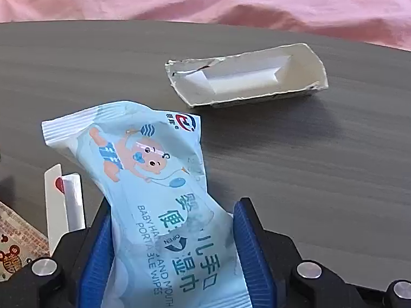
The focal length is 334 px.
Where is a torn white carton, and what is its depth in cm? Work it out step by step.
Pixel: (246, 81)
Edges: (171, 86), (323, 65)
Span in pixels = sqrt((323 - 171)^2 + (86 - 65)^2) = 153 px
Real span ≈ 8.4 cm
Distance = focal length * real span / span in pixels = 334 * 8.4 / 153 = 18.3 cm
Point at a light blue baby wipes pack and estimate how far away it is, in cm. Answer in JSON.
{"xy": [144, 192], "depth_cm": 11.5}
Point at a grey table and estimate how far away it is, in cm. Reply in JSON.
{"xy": [312, 170], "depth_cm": 17.0}
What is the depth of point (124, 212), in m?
0.11
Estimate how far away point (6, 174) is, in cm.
21.6
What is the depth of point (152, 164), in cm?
12.7
